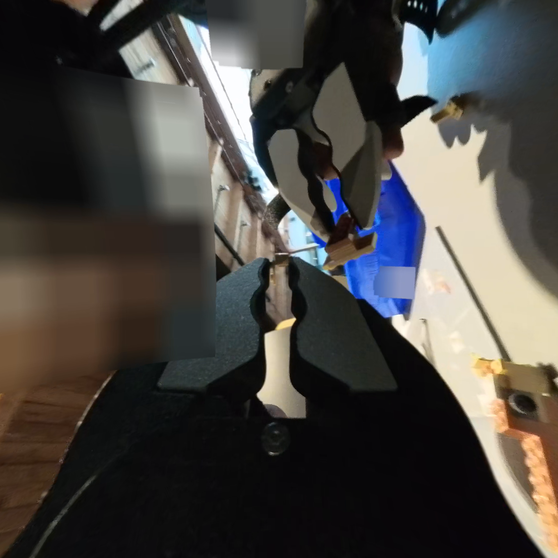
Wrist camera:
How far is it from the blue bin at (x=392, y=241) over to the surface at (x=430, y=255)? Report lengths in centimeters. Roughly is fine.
approx 7 centimeters

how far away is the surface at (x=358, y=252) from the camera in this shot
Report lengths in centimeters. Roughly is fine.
It's 13 centimeters away.

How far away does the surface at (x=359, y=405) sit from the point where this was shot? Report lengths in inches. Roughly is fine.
2 inches or so.

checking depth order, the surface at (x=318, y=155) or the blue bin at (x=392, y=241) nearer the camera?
That's the surface at (x=318, y=155).

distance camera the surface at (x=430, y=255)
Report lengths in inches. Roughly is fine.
It's 11 inches away.

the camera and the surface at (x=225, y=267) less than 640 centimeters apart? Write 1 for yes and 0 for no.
1

